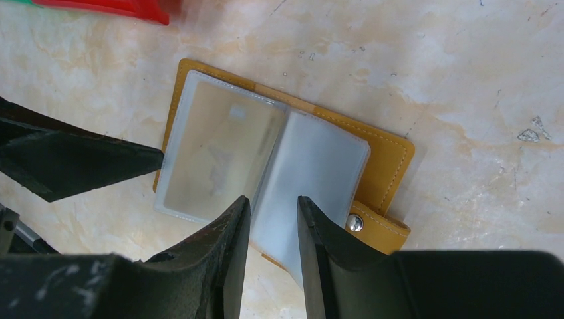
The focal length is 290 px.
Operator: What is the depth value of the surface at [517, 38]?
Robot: 0.129 meters
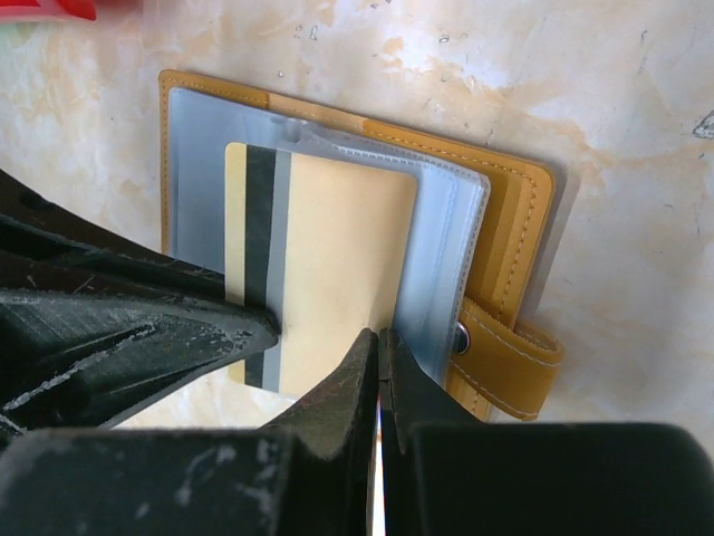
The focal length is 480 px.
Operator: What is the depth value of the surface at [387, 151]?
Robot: 0.138 meters
